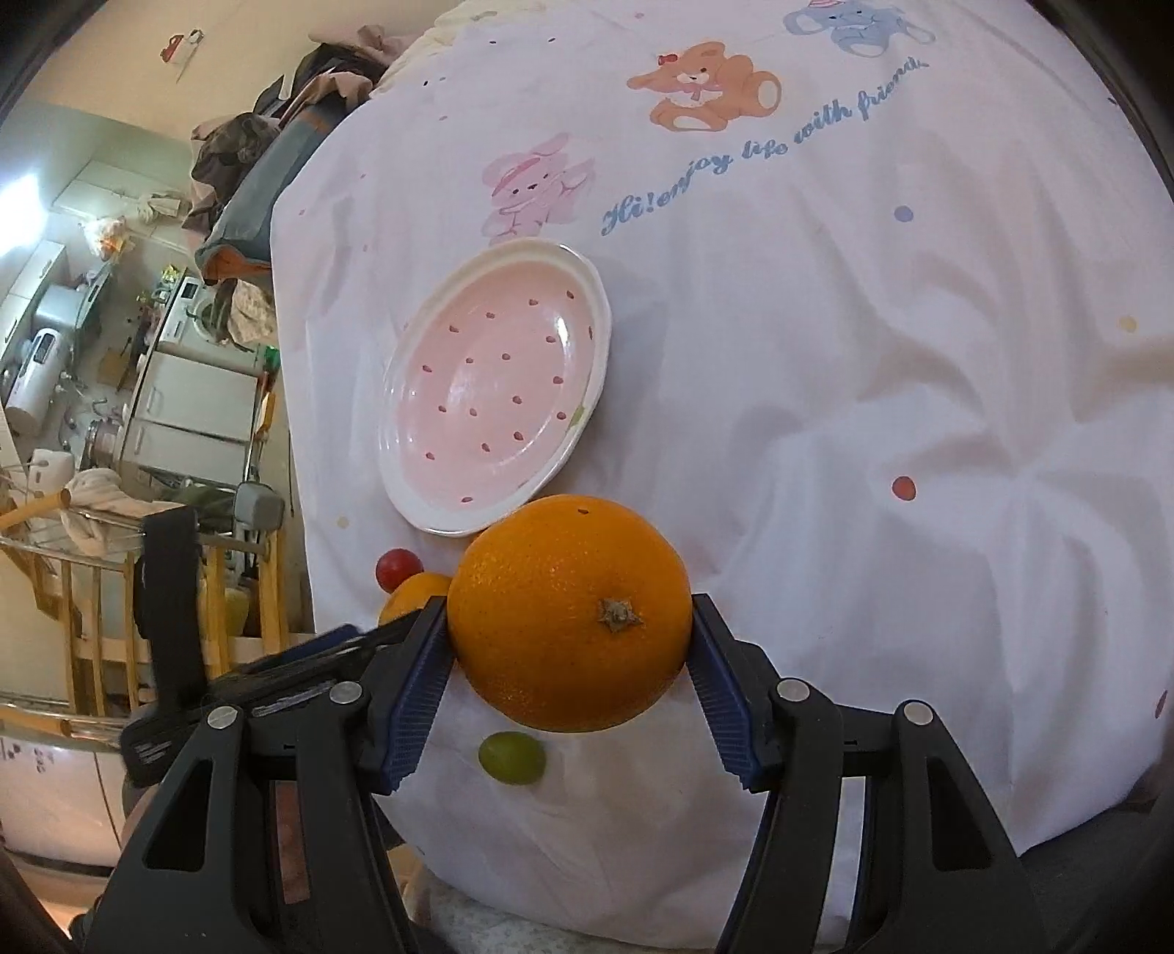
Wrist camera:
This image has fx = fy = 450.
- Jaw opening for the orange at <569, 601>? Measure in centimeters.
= 5.8
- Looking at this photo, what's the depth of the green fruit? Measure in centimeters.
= 19.1
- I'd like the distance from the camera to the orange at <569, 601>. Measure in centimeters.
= 9.4
